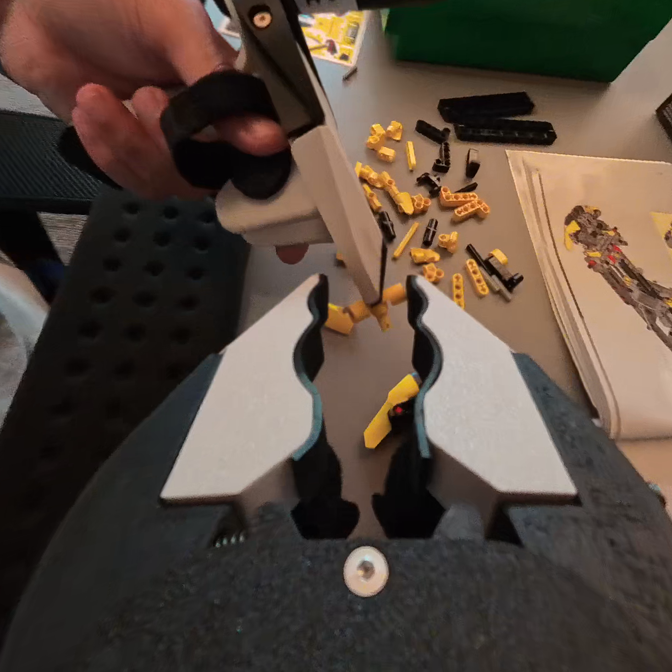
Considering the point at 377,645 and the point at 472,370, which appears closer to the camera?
the point at 377,645

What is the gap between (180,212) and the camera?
0.253 metres

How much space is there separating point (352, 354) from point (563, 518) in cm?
19.3

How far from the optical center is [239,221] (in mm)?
151

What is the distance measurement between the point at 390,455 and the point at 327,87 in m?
0.334

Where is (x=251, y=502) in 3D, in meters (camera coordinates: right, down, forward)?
(-0.014, 0.028, 0.067)

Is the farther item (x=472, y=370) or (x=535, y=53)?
(x=535, y=53)

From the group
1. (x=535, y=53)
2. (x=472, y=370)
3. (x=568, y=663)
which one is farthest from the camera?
(x=535, y=53)

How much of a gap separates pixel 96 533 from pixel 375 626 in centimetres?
4.5

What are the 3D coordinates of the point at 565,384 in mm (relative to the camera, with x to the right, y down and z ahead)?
(165, 34, 249)

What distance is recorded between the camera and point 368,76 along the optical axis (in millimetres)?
355

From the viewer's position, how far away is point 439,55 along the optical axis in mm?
362

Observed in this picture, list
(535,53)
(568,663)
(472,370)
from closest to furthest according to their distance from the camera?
(568,663) < (472,370) < (535,53)

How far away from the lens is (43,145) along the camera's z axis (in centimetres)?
31.5

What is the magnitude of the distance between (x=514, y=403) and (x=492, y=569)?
37 millimetres

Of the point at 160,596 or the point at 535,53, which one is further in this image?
the point at 535,53

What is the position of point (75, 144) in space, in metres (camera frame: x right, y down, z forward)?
(-0.115, -0.087, 0.176)

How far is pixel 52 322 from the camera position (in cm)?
22.1

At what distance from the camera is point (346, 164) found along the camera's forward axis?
13.2 cm

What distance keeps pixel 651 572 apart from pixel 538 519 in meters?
0.015

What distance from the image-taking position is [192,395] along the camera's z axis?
0.087 metres

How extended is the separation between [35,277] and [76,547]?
0.389 m

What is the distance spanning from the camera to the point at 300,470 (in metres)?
0.072
